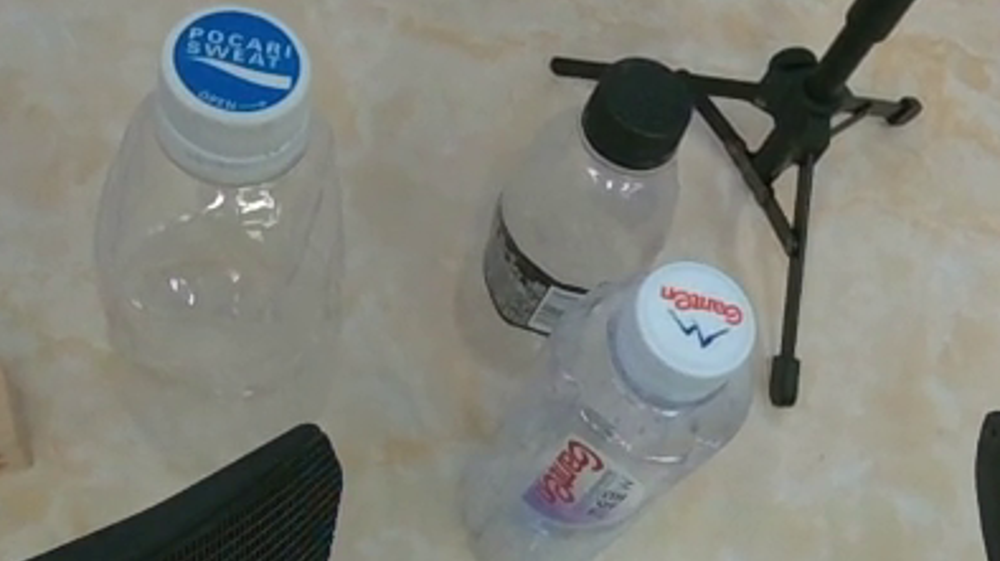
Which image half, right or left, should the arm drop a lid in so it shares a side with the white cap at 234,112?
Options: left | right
left
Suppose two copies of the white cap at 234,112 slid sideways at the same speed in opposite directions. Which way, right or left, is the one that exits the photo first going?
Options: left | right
left
